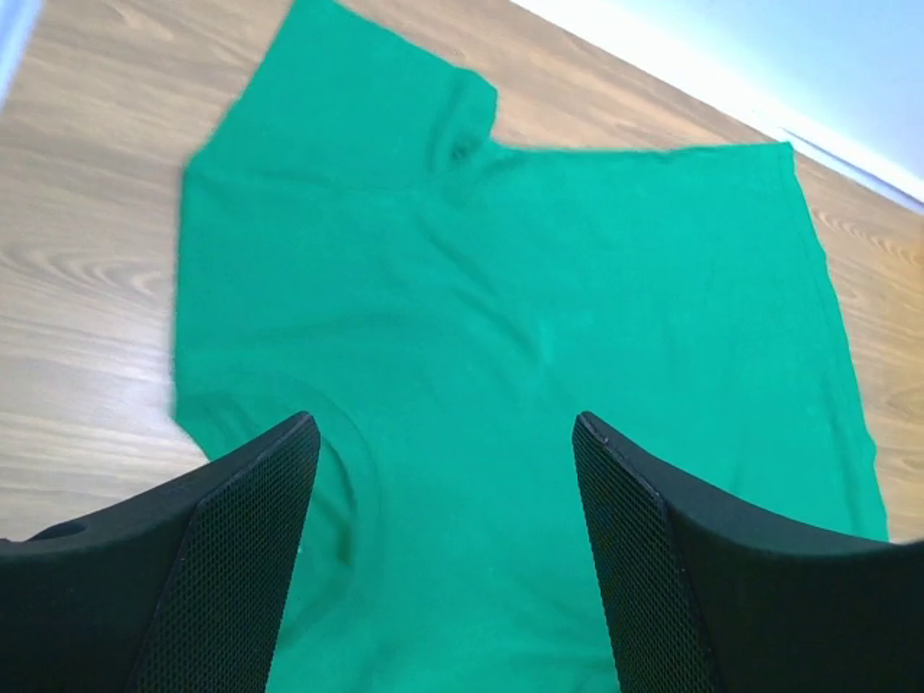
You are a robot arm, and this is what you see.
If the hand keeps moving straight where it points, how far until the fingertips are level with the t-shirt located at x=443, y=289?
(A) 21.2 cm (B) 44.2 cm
(A)

